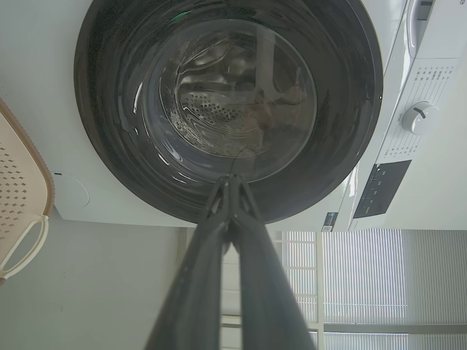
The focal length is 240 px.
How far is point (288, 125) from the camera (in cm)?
46.2
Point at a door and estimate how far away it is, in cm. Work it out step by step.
Pixel: (120, 145)
Opposite edges: (79, 111), (378, 111)
Apparent span = 378 - 79 = 299 px
Actual span ≈ 49.8 cm
Depth = focal length * actual span / apparent span = 240 * 49.8 / 299 = 40.0 cm
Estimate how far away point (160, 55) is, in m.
0.404
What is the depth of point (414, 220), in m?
0.597
